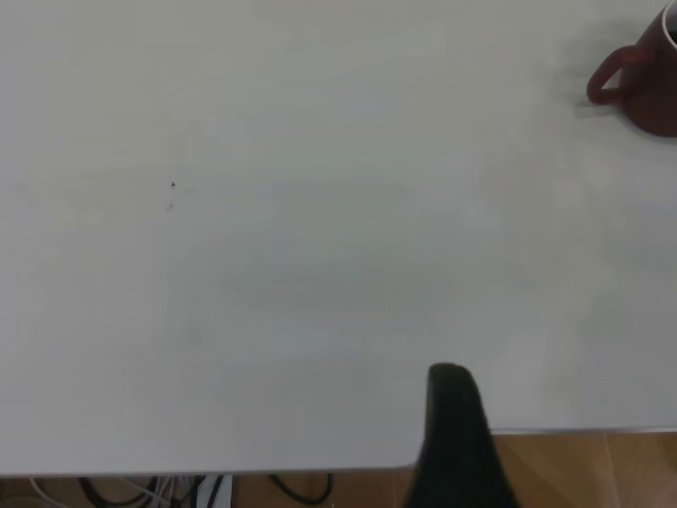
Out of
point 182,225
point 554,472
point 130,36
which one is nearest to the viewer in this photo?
point 182,225

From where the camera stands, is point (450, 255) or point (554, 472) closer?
point (450, 255)

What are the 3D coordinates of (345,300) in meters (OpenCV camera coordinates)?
(0.000, 0.030, 0.501)

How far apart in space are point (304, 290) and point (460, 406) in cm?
40.1

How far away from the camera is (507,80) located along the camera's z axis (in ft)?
1.931

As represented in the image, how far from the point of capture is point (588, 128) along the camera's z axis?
566 mm

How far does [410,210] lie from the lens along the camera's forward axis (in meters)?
0.534

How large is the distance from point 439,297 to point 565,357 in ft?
0.331

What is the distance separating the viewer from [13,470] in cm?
45.1

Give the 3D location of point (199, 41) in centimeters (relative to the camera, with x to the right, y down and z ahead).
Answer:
(-13.7, -20.6, 61.2)

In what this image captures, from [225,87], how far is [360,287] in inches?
9.07

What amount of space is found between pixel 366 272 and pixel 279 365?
100 mm

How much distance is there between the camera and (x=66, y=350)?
1.595 feet

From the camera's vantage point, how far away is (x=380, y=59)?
0.601 meters

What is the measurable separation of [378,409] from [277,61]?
33.2cm

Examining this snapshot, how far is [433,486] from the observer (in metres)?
0.085

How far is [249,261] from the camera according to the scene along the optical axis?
51.5cm

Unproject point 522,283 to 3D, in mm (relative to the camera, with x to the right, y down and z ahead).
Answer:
(137, 17, 505)

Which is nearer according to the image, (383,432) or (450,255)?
(383,432)

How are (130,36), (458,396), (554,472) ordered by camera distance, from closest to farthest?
1. (458,396)
2. (130,36)
3. (554,472)

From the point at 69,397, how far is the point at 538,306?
354 mm

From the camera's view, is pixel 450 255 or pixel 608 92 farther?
pixel 608 92

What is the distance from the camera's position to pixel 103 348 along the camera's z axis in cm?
48.7
